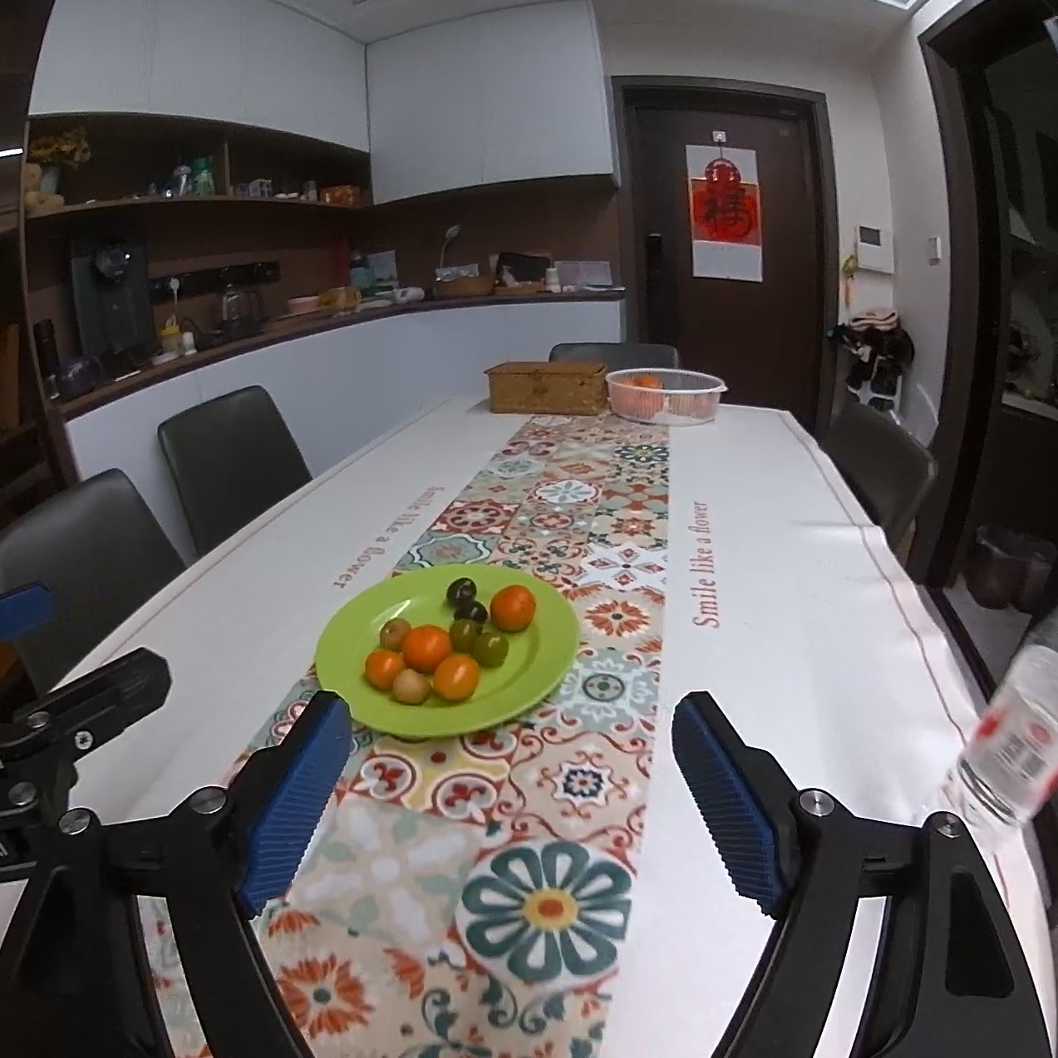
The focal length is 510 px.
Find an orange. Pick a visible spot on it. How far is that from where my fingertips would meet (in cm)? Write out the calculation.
Where the fingertips would meet: pixel (516, 695), depth ≈ 12.9 cm
Orange: pixel (428, 644), depth ≈ 38.8 cm
Forward = object depth − fingertip depth = 38.8 − 12.9 = 25.9 cm
Right of the fingertips ≈ -6.6 cm
Down from the fingertips ≈ 3.3 cm
Distance = √(forward² + right² + down²) = √(25.9² + (-6.6)² + 3.3²) = 26.9 cm
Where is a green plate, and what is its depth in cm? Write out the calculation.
Location: (538, 659)
Edges: (317, 672), (578, 628)
Span in the image = √((578 − 317)² + (672 − 628)²) = 265 px
Real span ≈ 21.7 cm
Depth = focal length × real span / span in the image = 510 × 21.7 / 265 = 41.8 cm
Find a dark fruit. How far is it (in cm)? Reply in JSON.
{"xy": [460, 592], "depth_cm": 46.6}
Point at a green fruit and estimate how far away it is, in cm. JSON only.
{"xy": [493, 648], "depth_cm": 39.6}
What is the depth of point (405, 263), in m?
2.14
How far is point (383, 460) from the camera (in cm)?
90.2
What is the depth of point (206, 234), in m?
1.32
